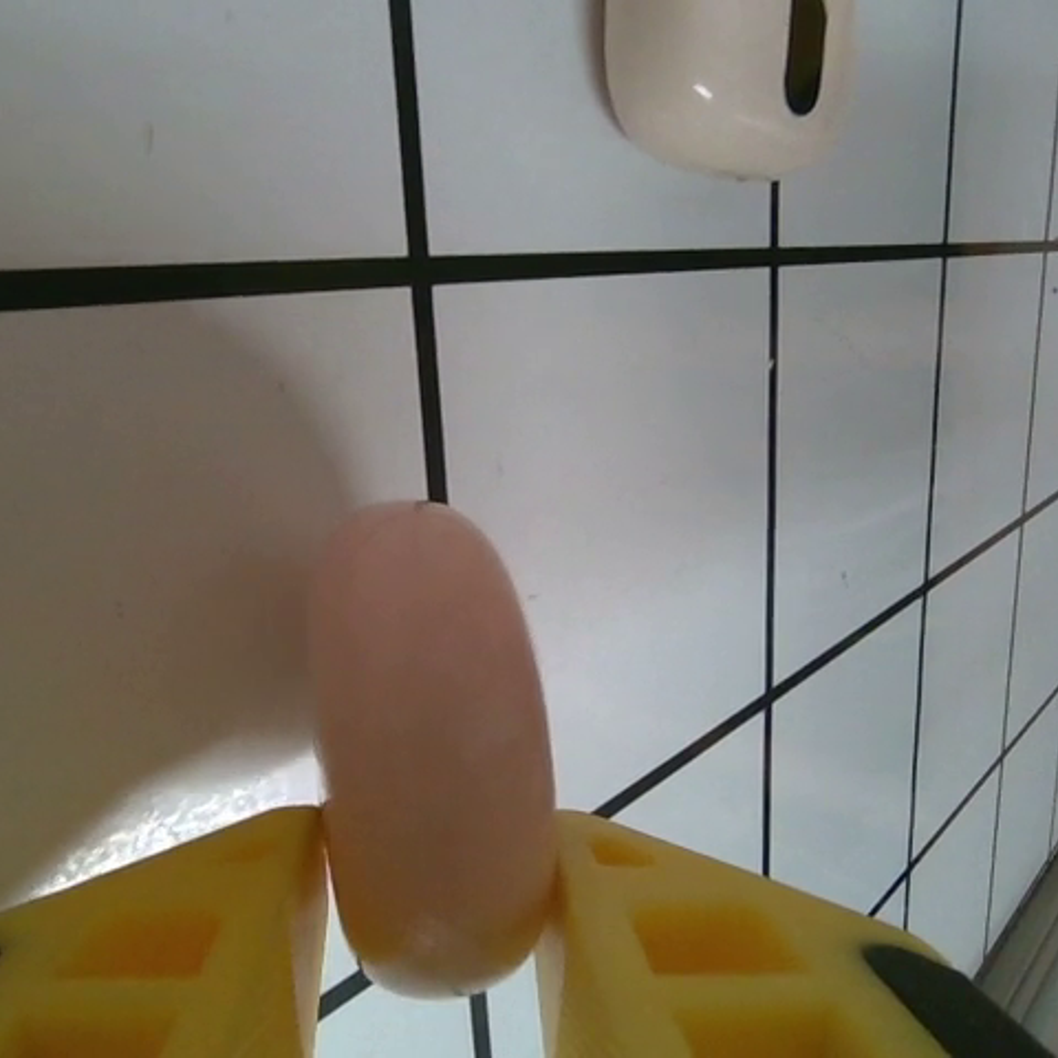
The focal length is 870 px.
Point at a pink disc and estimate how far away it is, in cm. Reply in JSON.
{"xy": [435, 750], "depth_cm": 6.9}
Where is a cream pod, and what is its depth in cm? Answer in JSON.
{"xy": [728, 84], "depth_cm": 12.6}
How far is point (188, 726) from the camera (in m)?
0.104
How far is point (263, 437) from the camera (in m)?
0.106
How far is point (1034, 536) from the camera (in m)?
0.347
